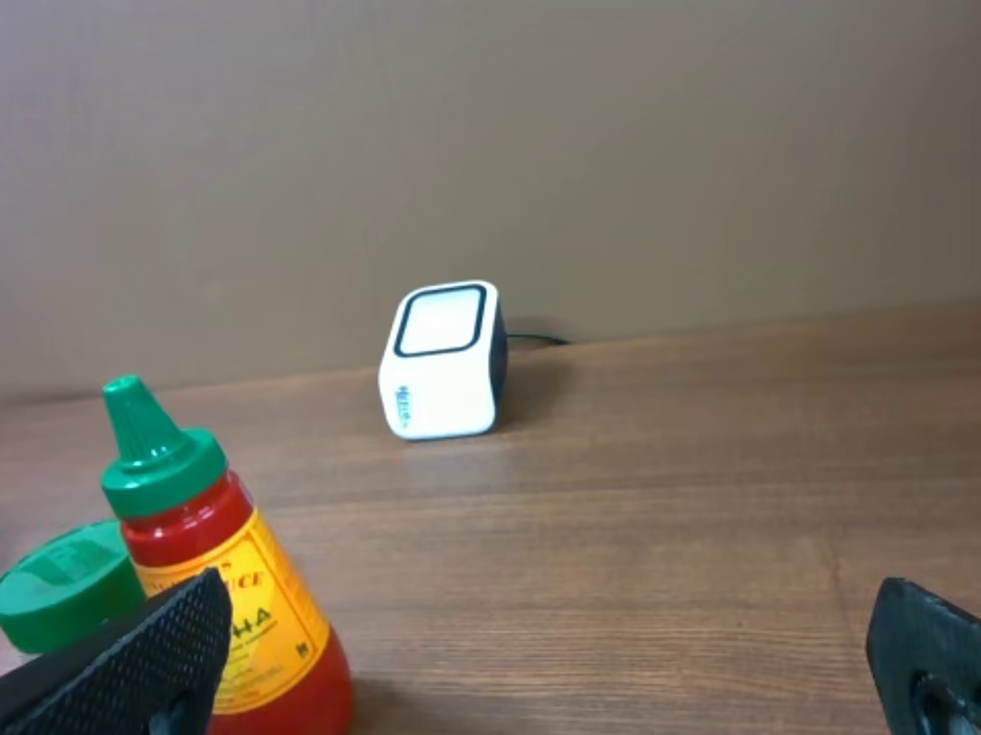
> By how much should the gripper move forward to bring its tips level with the green-lidded jar seen at (72, 589)?
152 millimetres
> how far sideways is the green-lidded jar seen at (72, 589) from the tool tip
214 millimetres left
